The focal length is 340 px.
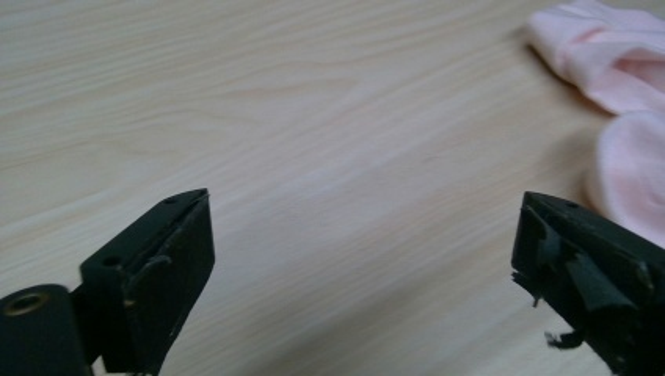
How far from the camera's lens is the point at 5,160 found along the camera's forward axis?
0.491 ft

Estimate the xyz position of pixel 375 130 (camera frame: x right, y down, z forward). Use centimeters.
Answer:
(2.1, -2.9, 16.9)

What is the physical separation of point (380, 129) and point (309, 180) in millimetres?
46

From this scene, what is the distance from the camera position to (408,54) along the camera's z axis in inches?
7.71

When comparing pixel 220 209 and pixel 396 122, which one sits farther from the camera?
pixel 396 122

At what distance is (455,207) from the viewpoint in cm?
15.2

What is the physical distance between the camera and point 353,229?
0.145 metres

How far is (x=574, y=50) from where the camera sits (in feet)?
0.594

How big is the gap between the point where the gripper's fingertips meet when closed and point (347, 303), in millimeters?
41

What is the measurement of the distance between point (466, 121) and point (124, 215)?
166 mm

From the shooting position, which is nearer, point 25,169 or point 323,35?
point 25,169

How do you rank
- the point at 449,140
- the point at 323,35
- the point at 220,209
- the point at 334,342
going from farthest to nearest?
the point at 323,35, the point at 449,140, the point at 220,209, the point at 334,342

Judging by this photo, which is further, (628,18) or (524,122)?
(628,18)

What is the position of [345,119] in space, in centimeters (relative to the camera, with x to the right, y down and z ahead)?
(0.7, -3.4, 17.1)

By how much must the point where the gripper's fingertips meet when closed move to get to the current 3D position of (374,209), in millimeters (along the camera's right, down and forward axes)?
(9, 2, 36)

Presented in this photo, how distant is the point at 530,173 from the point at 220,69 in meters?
0.166

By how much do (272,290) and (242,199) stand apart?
0.042 m

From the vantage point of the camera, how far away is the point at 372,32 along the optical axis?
0.202 metres

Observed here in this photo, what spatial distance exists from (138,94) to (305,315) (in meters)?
0.136

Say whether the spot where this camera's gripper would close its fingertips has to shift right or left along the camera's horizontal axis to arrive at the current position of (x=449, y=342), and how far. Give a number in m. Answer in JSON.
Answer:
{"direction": "right", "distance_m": 0.034}

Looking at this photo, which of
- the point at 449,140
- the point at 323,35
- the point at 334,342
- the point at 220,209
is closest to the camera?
the point at 334,342

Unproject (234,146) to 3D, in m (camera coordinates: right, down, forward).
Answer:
(-0.046, -0.020, 0.160)

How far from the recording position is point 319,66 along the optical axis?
18.7cm

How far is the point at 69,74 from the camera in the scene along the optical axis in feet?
0.569

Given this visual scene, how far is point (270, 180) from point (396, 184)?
0.057 m

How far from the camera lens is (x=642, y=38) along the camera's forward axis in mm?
177

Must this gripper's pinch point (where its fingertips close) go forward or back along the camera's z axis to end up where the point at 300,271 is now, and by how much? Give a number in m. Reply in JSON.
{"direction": "forward", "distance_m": 0.022}
